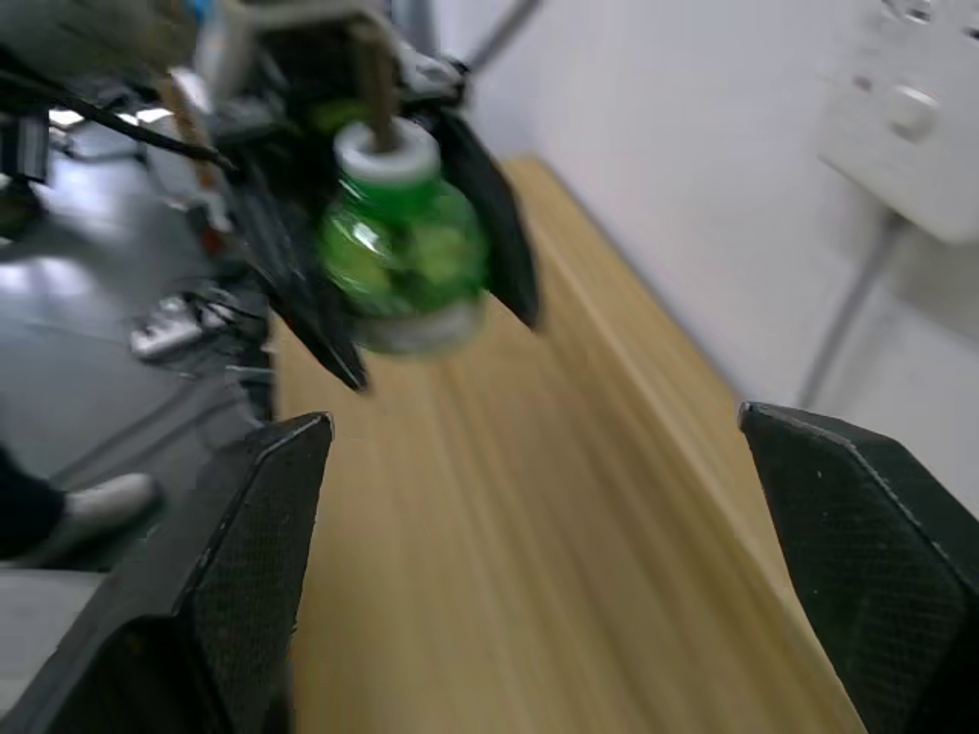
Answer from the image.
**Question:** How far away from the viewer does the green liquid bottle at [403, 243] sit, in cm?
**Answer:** about 15.0 cm

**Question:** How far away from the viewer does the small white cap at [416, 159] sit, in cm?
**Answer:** about 14.3 cm

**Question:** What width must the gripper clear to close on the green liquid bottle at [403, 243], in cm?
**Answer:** about 4.1 cm

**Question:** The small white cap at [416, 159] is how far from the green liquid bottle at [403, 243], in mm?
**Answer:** about 20 mm

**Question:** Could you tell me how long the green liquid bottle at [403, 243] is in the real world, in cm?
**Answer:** about 6.2 cm

